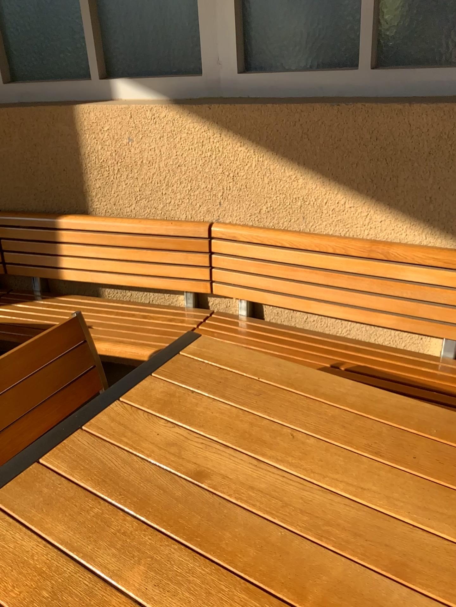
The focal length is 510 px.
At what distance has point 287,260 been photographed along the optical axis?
1956 millimetres

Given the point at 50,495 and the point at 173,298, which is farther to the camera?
the point at 173,298

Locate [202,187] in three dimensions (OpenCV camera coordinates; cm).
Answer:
(-11, -47, 208)

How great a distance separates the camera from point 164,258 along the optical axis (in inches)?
86.5

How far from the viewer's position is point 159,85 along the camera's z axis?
2.12 m

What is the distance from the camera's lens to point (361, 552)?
80 cm

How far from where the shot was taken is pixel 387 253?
1762mm

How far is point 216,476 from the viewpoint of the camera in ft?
3.11

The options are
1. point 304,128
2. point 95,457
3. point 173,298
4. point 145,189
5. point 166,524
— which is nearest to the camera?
point 166,524

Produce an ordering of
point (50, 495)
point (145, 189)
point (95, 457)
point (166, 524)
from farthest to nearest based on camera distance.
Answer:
1. point (145, 189)
2. point (95, 457)
3. point (50, 495)
4. point (166, 524)

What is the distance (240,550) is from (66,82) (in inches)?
84.0

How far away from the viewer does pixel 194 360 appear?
1.30m

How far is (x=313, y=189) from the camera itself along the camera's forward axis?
1880 millimetres

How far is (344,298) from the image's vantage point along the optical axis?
1897mm

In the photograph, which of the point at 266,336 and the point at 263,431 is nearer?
the point at 263,431

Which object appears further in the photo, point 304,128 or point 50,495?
point 304,128

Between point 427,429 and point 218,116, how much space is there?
1372 mm

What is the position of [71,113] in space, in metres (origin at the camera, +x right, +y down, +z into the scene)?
(-0.67, -0.80, 2.15)

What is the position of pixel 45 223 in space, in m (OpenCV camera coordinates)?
(-0.84, -0.36, 2.33)

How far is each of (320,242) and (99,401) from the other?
3.44 feet

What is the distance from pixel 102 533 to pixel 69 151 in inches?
70.9

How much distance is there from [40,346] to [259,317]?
1.14 metres

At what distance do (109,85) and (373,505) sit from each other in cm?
199
